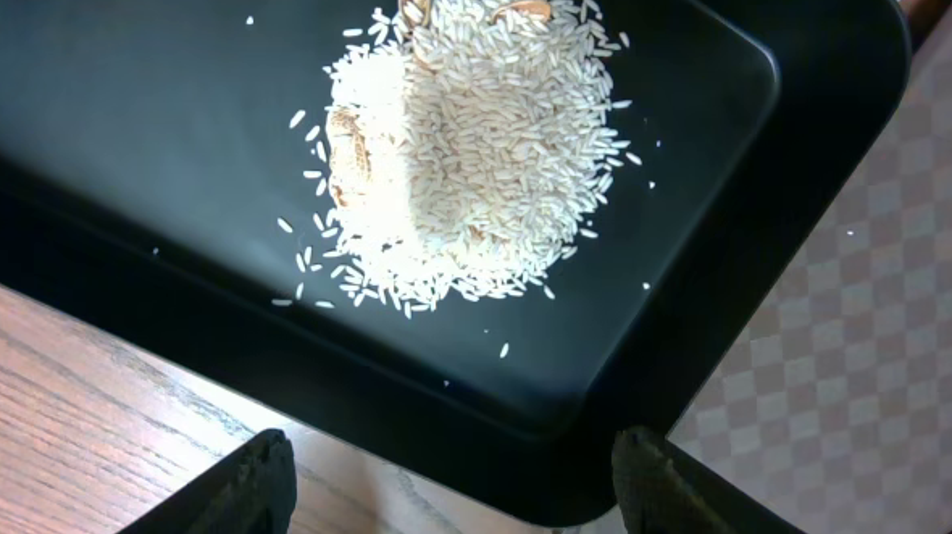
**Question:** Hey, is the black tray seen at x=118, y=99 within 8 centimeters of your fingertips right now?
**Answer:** no

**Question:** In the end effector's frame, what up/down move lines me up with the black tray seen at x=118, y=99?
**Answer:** up: 4.8 centimeters

